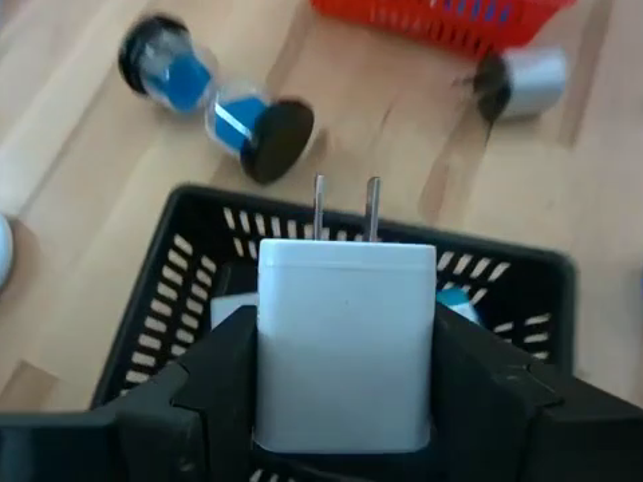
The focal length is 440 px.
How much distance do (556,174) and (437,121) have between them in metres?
0.067

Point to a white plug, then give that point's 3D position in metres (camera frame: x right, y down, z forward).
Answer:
[344, 339], at (0.005, 0.020, 0.089)

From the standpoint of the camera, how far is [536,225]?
220 millimetres

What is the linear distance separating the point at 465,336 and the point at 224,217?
0.124 meters

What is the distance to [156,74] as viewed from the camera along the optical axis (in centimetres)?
22.7

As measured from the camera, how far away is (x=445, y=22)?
23.6 cm

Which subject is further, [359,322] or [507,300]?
[507,300]

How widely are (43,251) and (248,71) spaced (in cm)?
15.5

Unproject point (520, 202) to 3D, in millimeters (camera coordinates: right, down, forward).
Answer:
(101, -19, 225)

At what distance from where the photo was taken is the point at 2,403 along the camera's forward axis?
0.650 ft

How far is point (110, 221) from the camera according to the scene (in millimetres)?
230

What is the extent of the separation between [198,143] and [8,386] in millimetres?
156

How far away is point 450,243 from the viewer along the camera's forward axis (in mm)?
166

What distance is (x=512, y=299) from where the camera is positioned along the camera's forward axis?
0.574ft

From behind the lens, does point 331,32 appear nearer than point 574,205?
No

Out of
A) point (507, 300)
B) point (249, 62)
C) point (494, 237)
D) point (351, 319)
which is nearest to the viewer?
point (351, 319)

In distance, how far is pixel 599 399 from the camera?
6.4 cm

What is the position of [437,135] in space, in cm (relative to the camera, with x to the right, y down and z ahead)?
(6.3, -5.7, 24.0)

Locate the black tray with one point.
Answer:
(166, 273)
